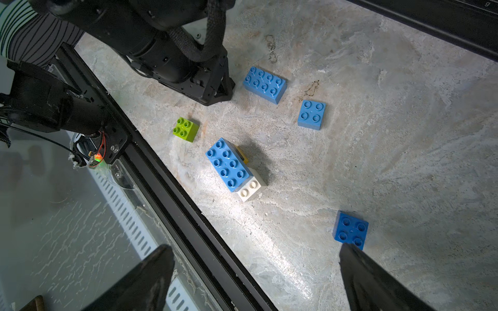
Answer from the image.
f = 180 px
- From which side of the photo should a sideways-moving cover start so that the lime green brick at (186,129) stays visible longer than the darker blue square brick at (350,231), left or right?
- right
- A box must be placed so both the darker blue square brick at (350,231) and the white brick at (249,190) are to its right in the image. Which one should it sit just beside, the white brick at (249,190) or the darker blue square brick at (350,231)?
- the white brick
